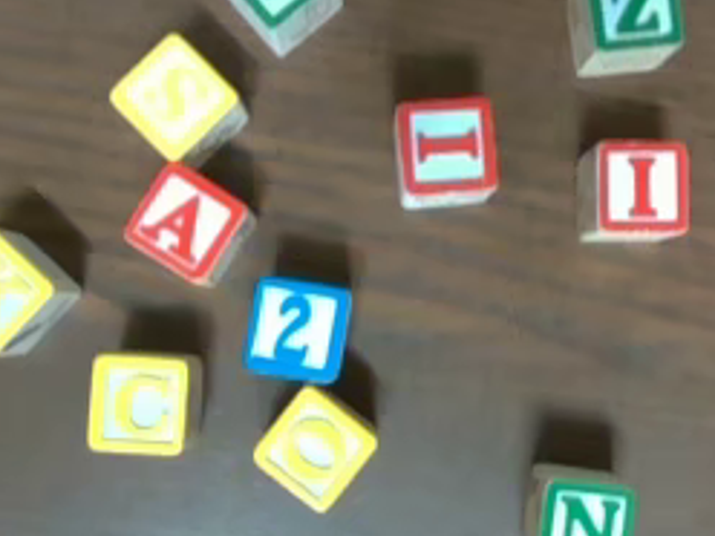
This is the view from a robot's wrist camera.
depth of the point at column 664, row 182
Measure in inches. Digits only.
11.8
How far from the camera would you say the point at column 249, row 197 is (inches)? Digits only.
13.1
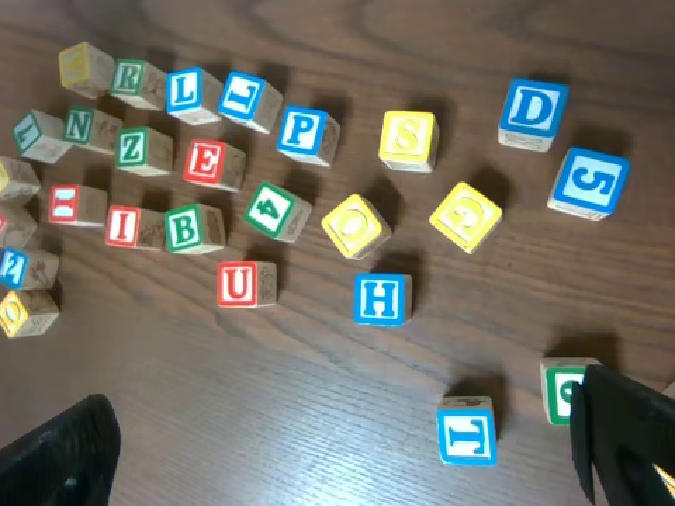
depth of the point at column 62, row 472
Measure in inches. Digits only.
3.0
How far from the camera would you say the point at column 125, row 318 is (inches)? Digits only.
14.6
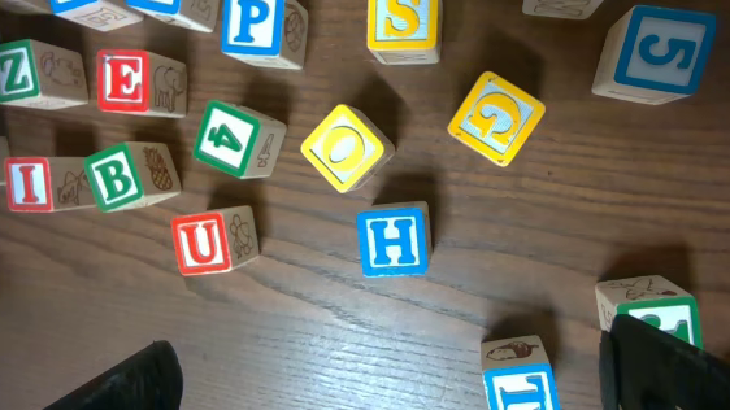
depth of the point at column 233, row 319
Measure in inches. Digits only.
9.8
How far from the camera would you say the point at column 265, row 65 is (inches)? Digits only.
8.6
